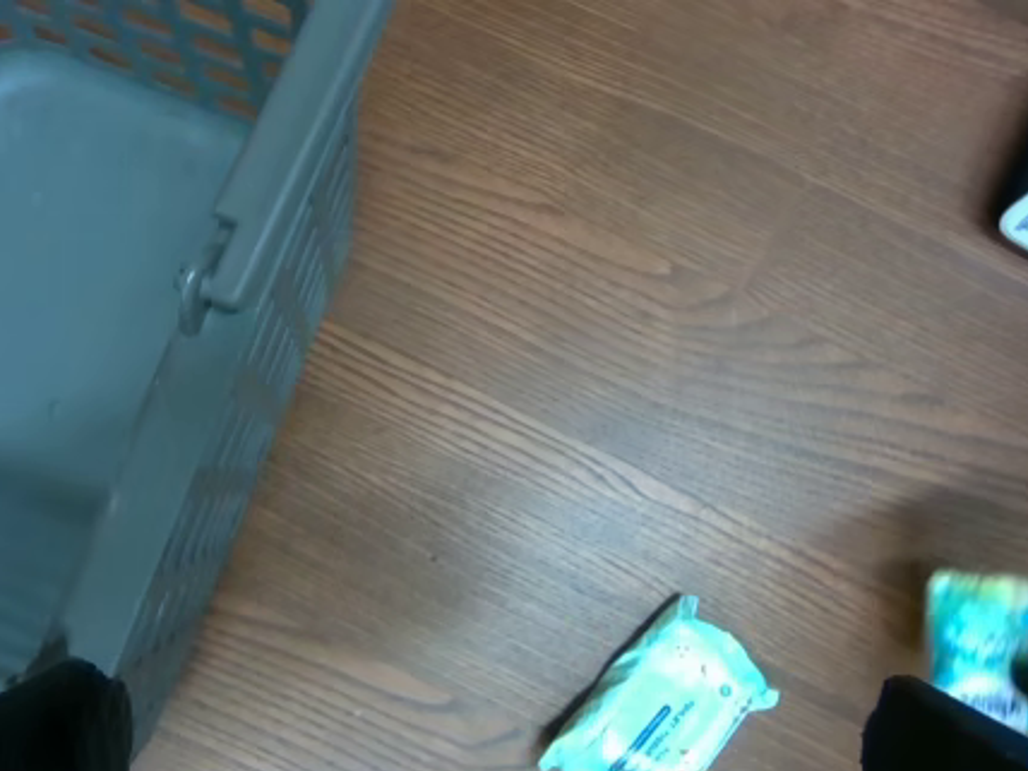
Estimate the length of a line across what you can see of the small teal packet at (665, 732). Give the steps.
Actual size ≈ 7.3 cm
Edge pixels: (602, 675), (706, 768)
Apparent size = sqrt((706 - 602)^2 + (768 - 675)^2) = 140 px
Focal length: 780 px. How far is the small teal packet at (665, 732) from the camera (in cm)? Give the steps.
Depth = focal length * actual size / apparent size = 780 * 7.3 / 140 = 40.7 cm
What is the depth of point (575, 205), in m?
0.470
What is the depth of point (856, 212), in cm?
48.3
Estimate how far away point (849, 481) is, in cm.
46.6
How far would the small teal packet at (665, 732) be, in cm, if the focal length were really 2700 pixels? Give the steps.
Depth = focal length * actual size / apparent size = 2700 * 7.3 / 140 = 140.8 cm
